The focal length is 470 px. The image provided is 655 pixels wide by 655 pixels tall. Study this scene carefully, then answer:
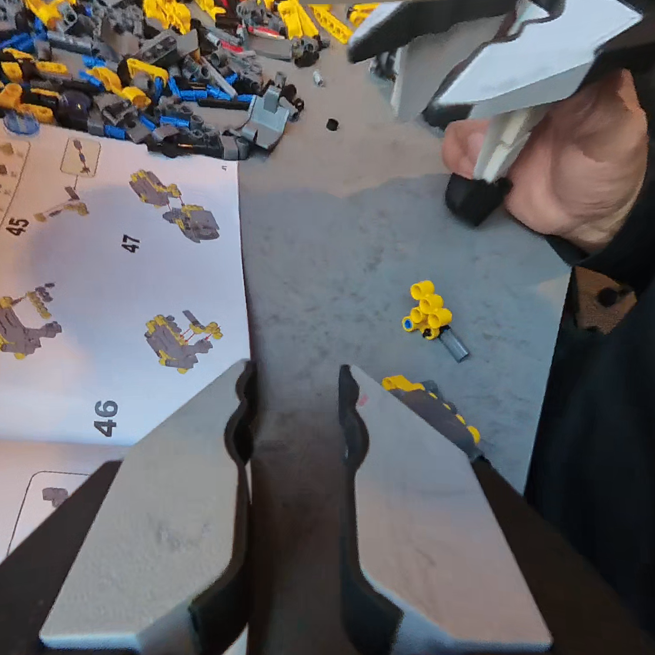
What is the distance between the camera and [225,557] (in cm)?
6.8

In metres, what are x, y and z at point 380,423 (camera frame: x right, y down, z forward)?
(0.011, 0.023, 0.103)

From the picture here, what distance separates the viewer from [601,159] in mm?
270

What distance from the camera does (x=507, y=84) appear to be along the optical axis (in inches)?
7.27

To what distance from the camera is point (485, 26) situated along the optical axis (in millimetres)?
244

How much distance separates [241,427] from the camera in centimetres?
10.2

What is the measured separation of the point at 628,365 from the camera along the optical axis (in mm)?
232

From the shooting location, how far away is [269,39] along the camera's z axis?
394 mm

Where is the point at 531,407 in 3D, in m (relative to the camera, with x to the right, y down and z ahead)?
(0.099, 0.044, 0.236)

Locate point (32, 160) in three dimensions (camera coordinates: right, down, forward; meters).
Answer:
(-0.144, -0.076, 0.239)

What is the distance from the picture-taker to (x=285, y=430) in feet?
0.610

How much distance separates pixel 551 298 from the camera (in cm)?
29.9
